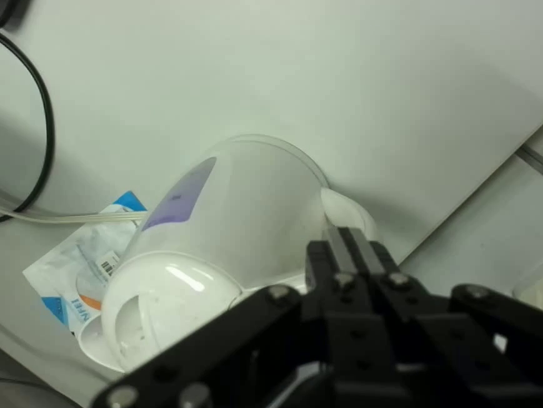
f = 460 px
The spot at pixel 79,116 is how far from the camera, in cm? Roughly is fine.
50 centimeters

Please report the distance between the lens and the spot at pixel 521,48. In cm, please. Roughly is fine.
39 centimeters

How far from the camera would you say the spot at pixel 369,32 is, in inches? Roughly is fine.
16 inches

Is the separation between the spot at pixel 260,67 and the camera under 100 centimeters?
yes

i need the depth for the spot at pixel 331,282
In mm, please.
129 millimeters

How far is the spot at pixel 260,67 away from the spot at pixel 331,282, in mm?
352 millimeters

